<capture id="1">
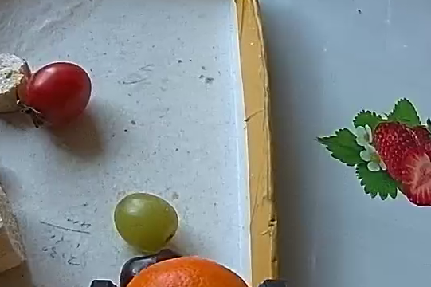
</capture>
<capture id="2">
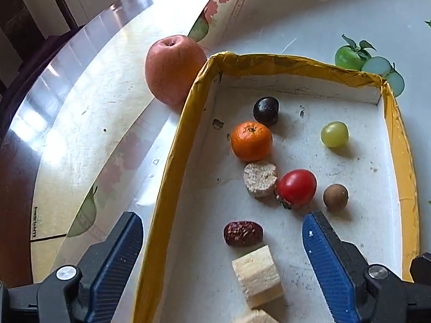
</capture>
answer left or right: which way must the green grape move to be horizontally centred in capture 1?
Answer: right
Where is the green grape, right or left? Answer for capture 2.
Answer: right
